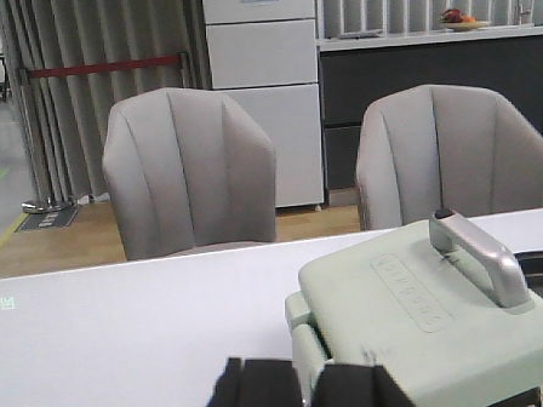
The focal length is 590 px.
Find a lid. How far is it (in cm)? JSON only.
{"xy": [452, 321], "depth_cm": 45.6}
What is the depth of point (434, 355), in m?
0.429
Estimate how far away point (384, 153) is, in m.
1.407
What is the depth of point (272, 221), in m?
1.773
